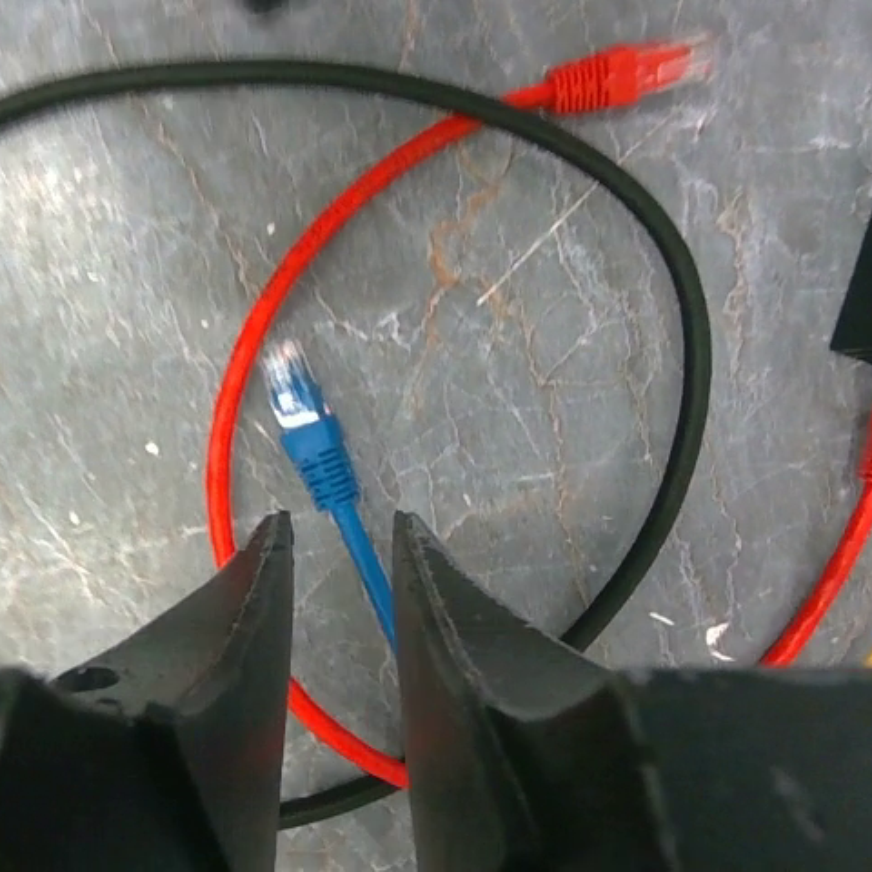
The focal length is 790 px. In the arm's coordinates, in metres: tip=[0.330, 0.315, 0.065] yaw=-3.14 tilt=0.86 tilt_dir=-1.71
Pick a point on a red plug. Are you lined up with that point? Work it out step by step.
Red plug: pixel (624, 73)
Going straight down, the gripper lands at: (313, 498)
Gap right in the picture ~ 0.078 m
Gap up in the picture ~ 0.108 m
Picture right, in the arm's axes = (cos(yaw), sin(yaw)) = (cos(-3.14), sin(-3.14)) = (-1.000, -0.002)
Picture up, in the arm's axes = (-sin(yaw), cos(yaw)) = (0.002, -1.000)
Move = gap right * picture right + gap up * picture up = 0.078 * (-1.000, -0.002) + 0.108 * (0.002, -1.000) = (-0.078, -0.108) m
New position = tip + move = (0.330, 0.315) + (-0.078, -0.108) = (0.252, 0.207) m
Length of the move = sqrt((-0.078)**2 + (-0.108)**2) = 0.133 m
Lined up (within 0.02 m)? 0.133 >= 0.02, so no
